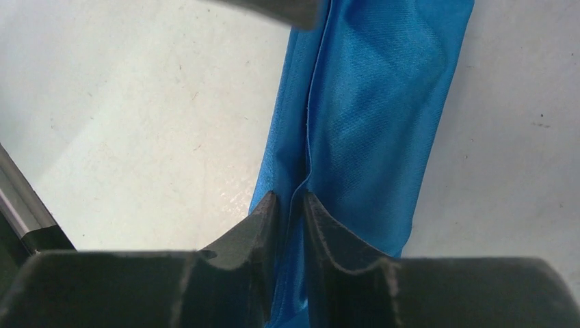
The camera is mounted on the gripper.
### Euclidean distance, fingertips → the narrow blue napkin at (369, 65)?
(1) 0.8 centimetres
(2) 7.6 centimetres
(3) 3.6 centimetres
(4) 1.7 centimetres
(2) 7.6 centimetres

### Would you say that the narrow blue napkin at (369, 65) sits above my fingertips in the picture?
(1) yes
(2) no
(1) yes

